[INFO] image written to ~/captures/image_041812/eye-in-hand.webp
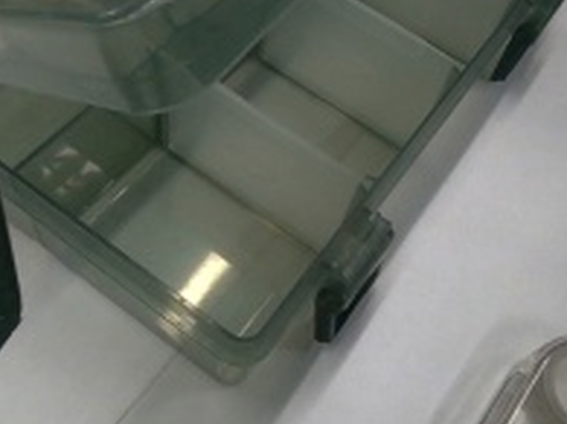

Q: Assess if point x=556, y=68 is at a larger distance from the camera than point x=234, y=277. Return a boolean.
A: True
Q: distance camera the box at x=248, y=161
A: 167 millimetres.
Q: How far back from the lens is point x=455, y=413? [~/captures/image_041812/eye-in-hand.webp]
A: 163 millimetres.
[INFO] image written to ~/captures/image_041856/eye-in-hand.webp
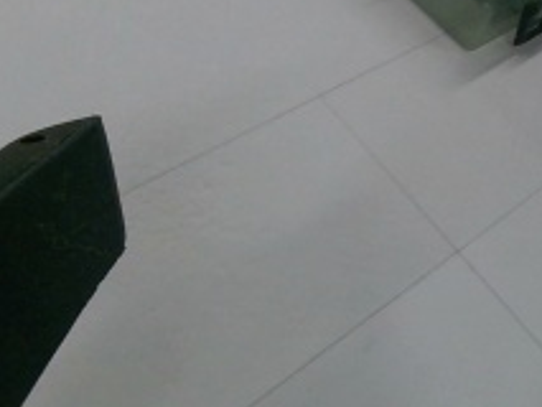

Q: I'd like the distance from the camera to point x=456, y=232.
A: 214 millimetres.
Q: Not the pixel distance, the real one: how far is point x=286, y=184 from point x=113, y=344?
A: 85 millimetres.
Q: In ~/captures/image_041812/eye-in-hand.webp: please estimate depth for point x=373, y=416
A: 160 millimetres.
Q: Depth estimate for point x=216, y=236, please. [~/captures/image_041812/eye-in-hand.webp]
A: 179 millimetres.
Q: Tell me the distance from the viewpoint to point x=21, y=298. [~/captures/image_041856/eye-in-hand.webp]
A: 73 millimetres.
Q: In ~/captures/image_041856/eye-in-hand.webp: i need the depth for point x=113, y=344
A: 193 millimetres.
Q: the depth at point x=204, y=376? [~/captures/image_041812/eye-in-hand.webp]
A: 160 millimetres.
